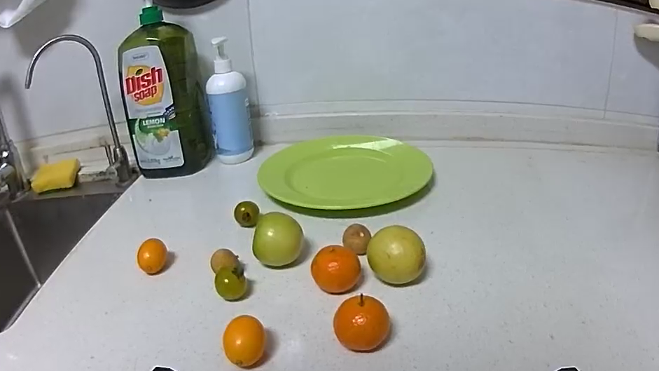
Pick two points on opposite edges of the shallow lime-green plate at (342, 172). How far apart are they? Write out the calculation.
True size ≈ 21.9 cm
Edge pixels: (258, 173), (432, 173)
Size in pixels = 432 − 258 = 174 px
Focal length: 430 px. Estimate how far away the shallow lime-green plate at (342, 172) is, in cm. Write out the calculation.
Depth = focal length × true size ÷ size in pixels = 430 × 21.9 ÷ 174 = 54.1 cm
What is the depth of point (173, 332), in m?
0.328
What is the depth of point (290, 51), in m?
0.610
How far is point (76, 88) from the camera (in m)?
0.624
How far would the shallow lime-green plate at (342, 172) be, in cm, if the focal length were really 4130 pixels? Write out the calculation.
Depth = focal length × true size ÷ size in pixels = 4130 × 21.9 ÷ 174 = 519.8 cm
